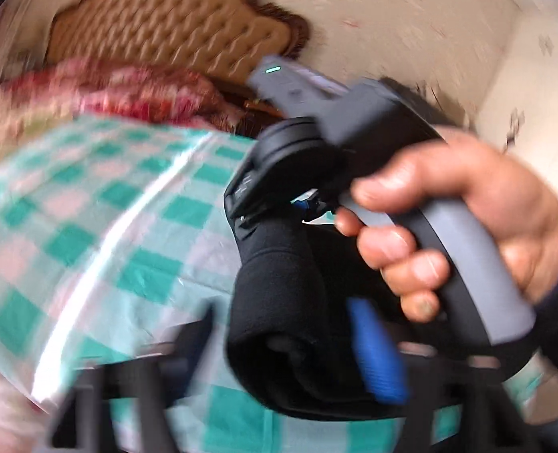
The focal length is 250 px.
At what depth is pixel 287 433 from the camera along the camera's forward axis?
133 millimetres

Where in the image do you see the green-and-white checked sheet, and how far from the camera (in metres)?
(135,264), 0.212 metres

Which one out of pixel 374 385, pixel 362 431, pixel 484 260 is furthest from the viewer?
pixel 362 431

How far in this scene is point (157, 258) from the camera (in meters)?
0.227

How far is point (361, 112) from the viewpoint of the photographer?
0.097 m

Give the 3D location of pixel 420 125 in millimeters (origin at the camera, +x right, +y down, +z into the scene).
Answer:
(61, -45, 88)

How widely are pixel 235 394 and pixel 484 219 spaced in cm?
19.1

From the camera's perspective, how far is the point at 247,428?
129 millimetres

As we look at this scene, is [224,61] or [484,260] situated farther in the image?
[224,61]

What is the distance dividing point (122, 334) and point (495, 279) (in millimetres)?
246

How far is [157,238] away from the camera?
250 mm

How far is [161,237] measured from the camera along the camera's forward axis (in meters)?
0.253

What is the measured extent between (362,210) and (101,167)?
0.393 m

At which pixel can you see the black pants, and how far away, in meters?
[284,308], 0.096 meters

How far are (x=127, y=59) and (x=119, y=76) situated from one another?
0.483 metres

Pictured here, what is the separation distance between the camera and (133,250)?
224 mm

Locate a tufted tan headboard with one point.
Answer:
(176,28)

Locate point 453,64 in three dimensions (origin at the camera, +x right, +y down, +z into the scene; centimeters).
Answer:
(112.4, -109.6, 103.8)

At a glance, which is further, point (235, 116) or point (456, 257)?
point (235, 116)

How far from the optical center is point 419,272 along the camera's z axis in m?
0.105
